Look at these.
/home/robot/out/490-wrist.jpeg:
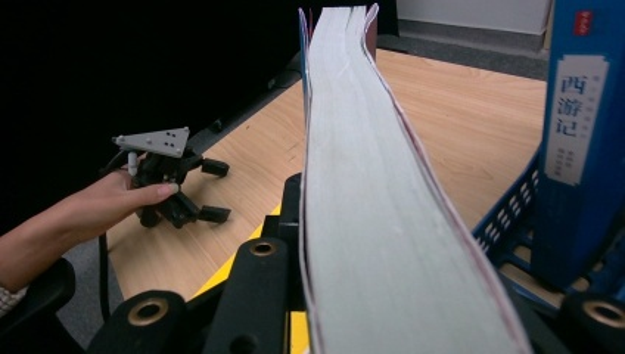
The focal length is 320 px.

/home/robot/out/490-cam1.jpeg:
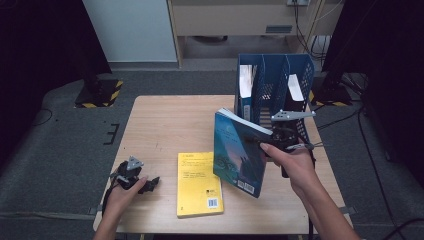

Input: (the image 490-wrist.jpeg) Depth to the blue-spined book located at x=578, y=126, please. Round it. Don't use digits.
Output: Seven inches.
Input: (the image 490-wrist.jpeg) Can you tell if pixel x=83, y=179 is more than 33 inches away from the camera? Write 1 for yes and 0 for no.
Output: 1
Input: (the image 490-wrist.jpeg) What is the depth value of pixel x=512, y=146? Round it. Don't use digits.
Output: Fifteen inches.
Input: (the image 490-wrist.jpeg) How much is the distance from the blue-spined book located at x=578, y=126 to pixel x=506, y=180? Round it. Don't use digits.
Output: Eight inches.
